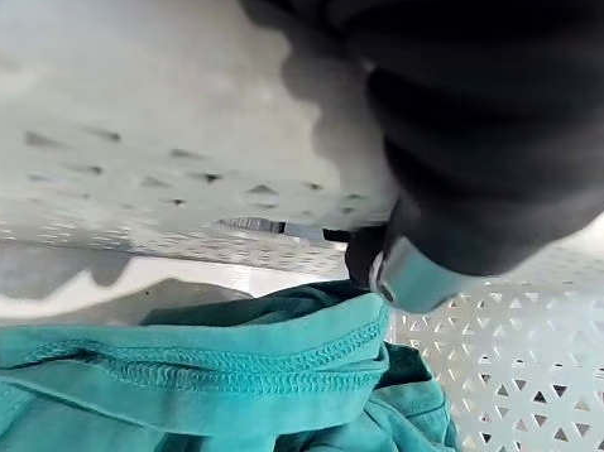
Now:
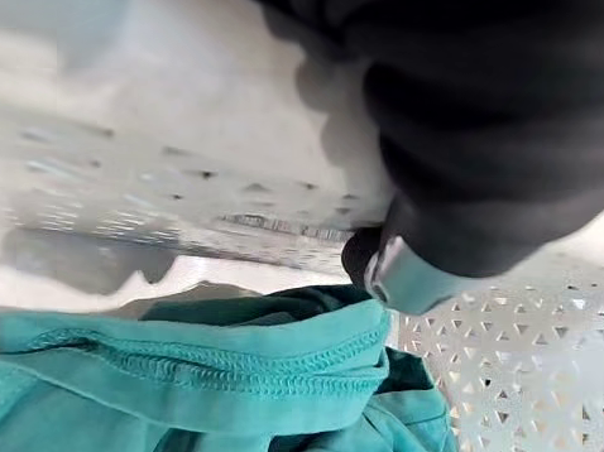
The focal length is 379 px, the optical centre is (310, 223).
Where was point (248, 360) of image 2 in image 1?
moved
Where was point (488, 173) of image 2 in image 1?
on the gripper
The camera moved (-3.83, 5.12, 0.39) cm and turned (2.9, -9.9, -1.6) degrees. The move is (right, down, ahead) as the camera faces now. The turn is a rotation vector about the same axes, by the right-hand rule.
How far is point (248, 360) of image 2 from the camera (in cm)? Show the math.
Match in image 1: it moved, so can't triangulate
Depth ~ 10.6 cm
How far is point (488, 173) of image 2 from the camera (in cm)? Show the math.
Match in image 1: it moves with the camera, so can't triangulate
Depth ~ 5.2 cm
